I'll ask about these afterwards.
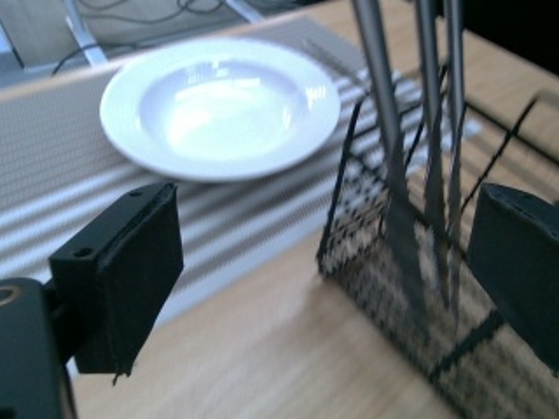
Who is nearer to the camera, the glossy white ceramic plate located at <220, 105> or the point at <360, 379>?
point at <360, 379>
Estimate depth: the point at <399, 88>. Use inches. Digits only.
16.7
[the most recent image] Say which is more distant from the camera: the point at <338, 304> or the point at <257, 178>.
point at <257, 178>
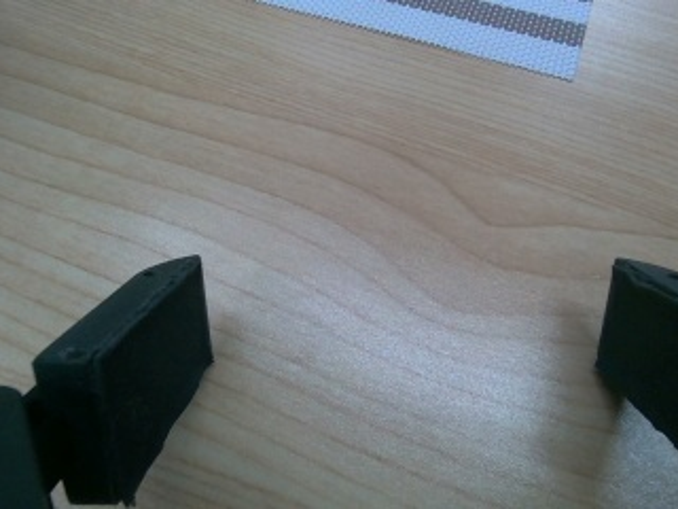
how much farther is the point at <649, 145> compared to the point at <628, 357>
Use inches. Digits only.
1.7
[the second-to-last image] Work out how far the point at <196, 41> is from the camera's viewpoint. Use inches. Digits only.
16.1
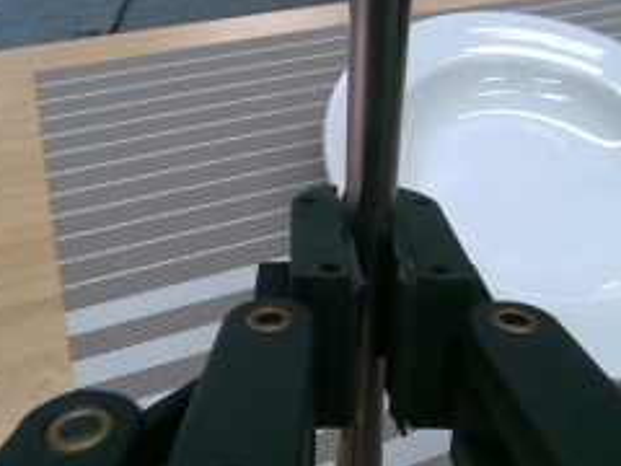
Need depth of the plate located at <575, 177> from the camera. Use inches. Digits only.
11.3
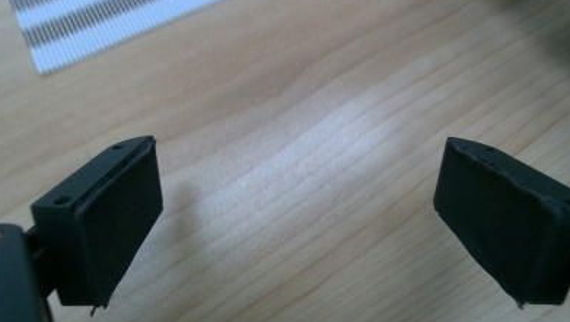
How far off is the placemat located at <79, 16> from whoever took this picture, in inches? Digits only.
5.6
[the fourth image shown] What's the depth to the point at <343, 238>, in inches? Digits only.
4.4
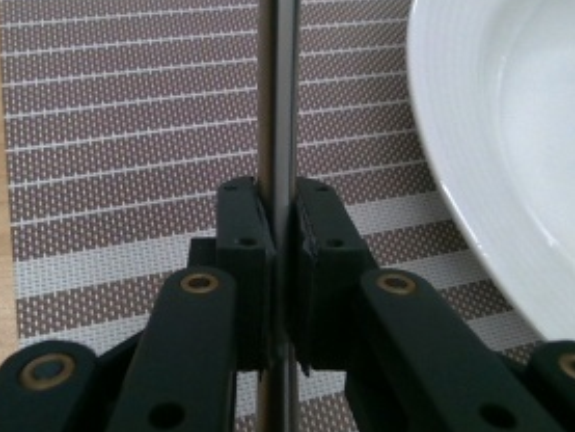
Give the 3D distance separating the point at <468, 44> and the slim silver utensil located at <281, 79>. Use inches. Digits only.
3.6
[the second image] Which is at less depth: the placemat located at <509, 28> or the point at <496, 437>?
point at <496, 437>
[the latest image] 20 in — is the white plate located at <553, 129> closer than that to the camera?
Yes.
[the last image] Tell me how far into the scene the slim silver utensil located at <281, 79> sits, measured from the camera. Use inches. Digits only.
3.4
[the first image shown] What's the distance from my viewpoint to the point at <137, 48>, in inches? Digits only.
64.8
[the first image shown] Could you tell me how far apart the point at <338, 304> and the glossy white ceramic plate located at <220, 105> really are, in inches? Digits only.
9.2
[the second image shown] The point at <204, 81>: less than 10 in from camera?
Yes.
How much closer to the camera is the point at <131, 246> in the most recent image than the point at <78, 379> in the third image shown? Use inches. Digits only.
3.4
